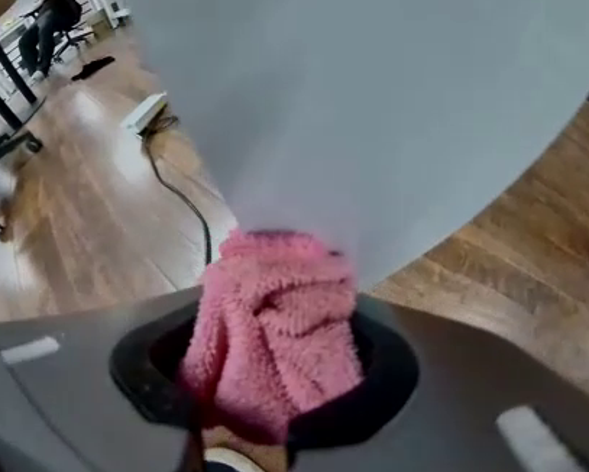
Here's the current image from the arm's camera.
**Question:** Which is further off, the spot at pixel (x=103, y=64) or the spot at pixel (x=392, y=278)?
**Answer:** the spot at pixel (x=103, y=64)

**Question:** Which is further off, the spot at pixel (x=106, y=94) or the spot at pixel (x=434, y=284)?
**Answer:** the spot at pixel (x=106, y=94)

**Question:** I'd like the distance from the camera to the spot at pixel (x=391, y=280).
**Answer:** around 0.339 m

